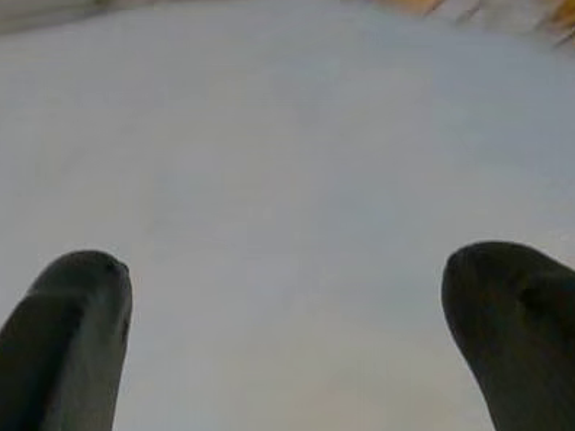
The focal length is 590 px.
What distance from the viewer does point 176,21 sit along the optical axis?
89.5 centimetres

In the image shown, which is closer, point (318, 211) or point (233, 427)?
point (233, 427)

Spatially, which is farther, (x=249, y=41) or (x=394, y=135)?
(x=249, y=41)

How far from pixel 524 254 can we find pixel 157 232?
33.6 cm

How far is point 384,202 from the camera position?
1.365 ft

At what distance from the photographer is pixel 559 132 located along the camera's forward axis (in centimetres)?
48.8

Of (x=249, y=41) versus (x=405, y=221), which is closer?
(x=405, y=221)

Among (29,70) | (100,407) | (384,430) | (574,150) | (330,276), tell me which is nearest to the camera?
(100,407)

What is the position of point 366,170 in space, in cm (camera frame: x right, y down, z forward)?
(6.0, -3.4, 45.8)

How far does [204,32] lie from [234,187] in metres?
0.471

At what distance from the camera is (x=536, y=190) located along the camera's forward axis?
1.359 ft

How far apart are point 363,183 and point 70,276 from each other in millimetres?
366

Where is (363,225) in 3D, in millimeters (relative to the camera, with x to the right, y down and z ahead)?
(49, 7, 392)

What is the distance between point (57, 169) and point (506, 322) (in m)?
0.482

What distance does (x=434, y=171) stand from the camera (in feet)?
1.467

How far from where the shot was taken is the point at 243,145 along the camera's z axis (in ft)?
1.687

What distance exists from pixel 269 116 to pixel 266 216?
0.591 ft

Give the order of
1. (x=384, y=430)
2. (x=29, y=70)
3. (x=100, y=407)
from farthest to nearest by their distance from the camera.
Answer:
1. (x=29, y=70)
2. (x=384, y=430)
3. (x=100, y=407)

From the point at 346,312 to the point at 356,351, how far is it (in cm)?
3.0

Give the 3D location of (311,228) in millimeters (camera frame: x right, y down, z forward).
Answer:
(15, 9, 394)

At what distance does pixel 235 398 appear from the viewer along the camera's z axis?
0.894 ft

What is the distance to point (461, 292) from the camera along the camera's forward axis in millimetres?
103

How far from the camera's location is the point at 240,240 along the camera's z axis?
387 mm
